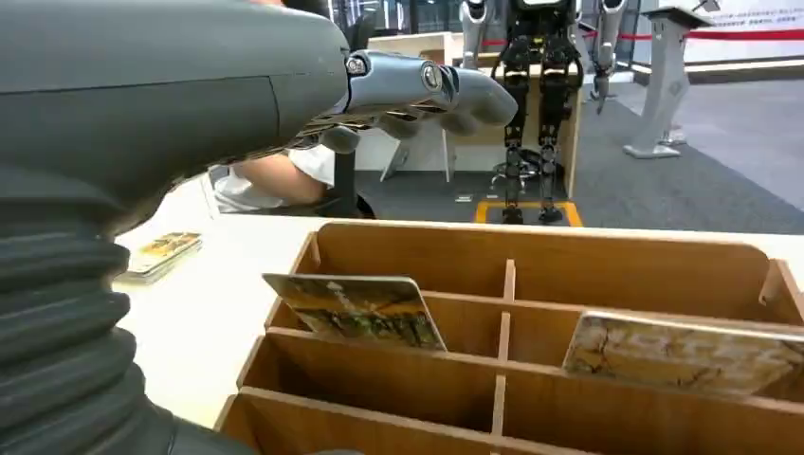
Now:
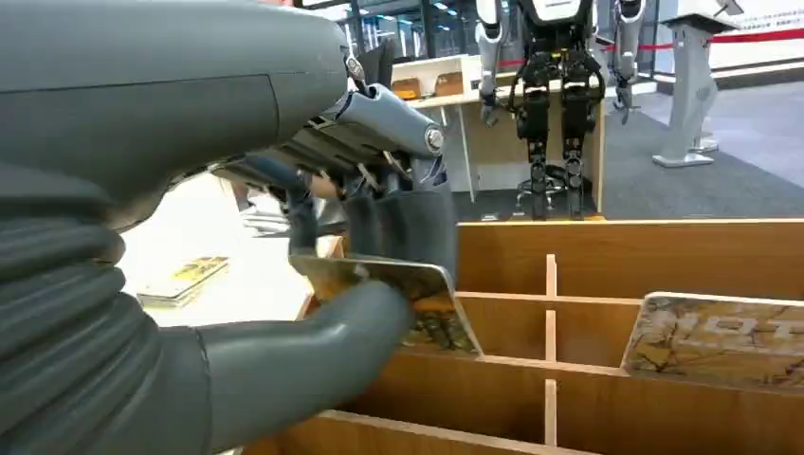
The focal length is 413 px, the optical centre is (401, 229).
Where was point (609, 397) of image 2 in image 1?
[550, 392]
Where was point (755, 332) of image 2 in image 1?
[668, 346]
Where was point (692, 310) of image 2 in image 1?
[619, 327]
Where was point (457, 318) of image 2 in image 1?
[424, 318]
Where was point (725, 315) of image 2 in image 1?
[645, 332]
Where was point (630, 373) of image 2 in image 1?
[569, 373]
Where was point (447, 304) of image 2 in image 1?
[416, 307]
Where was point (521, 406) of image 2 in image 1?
[476, 396]
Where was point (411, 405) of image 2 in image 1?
[377, 392]
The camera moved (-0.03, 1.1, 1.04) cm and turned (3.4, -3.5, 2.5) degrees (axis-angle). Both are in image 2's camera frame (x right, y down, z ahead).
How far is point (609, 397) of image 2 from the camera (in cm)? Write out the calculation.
Match in image 1: (550, 392)
Lens distortion: small
Without the rotation = (550, 392) rotated by (-3.4, 3.5, -2.5) degrees = (591, 418)
Parallax in y = 418 - 397 = 21 px
Pixels from centre = 418 - 229 = 189 px
Depth = (focal length * move down - pixels from centre * move ahead) / parallax = (413 * 1.1 - 189 * 1.04) / 21 = (454.3 - 196.56) / 21 = 257.74 / 21 = 12.3 cm
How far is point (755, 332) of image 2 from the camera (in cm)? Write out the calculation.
Match in image 1: (668, 346)
Lens distortion: small
Without the rotation = (668, 346) rotated by (-3.4, 3.5, -2.5) degrees = (717, 366)
Parallax in x = 717 - 755 = -38 px
Pixels from centre = 717 - 401 = 316 px
Depth = (focal length * move right - pixels from centre * move ahead) / parallax = (413 * (-0.03) - 316 * 1.04) / (-38) = (-12.39 - 328.64) / (-38) = -341.03 / (-38) = 9.0 cm
